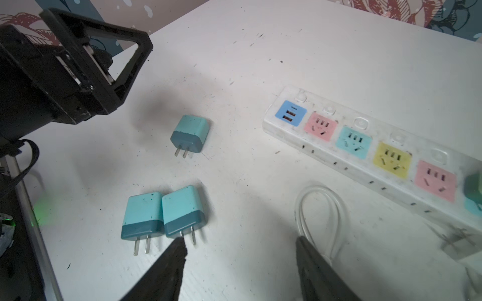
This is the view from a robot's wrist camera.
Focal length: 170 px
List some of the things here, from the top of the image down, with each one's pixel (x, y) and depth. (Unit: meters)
1. teal power adapter: [190, 133], 0.239 m
2. white power strip: [426, 177], 0.181 m
3. teal power adapter: [183, 213], 0.188 m
4. teal power adapter: [143, 219], 0.189 m
5. white cable: [337, 239], 0.187 m

